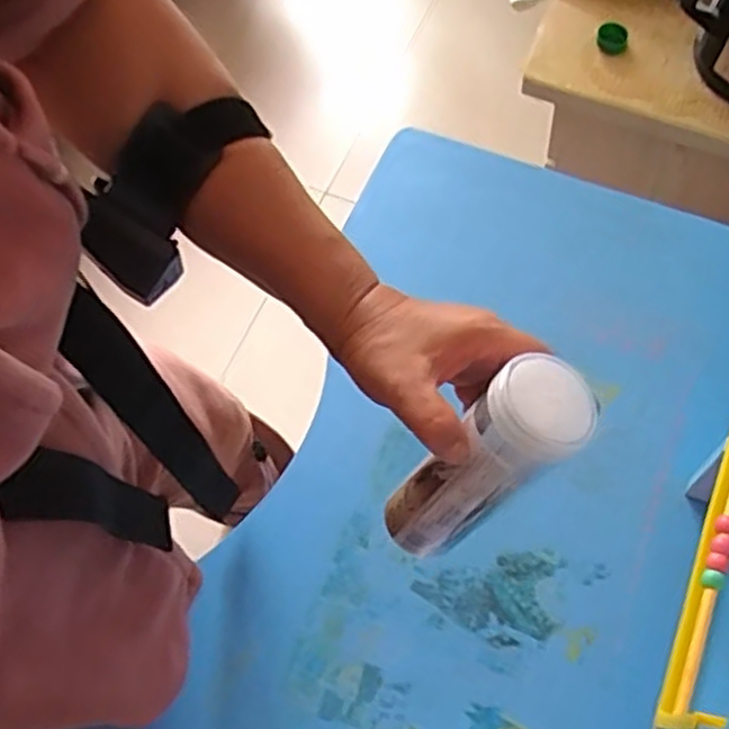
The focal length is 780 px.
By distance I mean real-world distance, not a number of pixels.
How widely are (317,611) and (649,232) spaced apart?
50.1cm

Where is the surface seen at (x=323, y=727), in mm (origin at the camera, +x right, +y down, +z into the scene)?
(-28, 283, 606)

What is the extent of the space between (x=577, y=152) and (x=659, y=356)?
38.8 cm

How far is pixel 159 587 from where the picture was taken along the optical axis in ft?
1.667

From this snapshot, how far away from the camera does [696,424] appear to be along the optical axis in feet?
2.268

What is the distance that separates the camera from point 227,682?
63.3cm

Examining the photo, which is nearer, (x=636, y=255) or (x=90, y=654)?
(x=90, y=654)

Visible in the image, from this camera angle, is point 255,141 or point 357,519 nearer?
point 255,141

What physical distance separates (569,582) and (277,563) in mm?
248

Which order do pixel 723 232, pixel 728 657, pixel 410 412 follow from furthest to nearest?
pixel 723 232, pixel 728 657, pixel 410 412

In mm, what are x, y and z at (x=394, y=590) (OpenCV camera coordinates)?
(28, 190, 648)

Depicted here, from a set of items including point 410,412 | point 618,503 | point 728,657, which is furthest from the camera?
point 618,503

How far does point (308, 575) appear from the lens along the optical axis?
0.666 metres

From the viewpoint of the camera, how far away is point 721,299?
2.452ft

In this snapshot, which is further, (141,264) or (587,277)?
(587,277)

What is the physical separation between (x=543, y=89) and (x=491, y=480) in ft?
2.417

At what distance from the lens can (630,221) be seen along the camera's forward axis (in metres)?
0.802

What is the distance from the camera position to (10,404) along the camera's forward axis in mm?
267

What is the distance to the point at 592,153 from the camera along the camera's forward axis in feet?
3.328

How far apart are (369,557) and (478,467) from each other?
29.9 centimetres

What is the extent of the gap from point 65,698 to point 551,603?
14.34 inches

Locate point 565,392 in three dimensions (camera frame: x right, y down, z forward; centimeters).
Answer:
(10.0, 1.4, 37.3)

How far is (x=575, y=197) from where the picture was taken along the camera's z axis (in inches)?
32.41
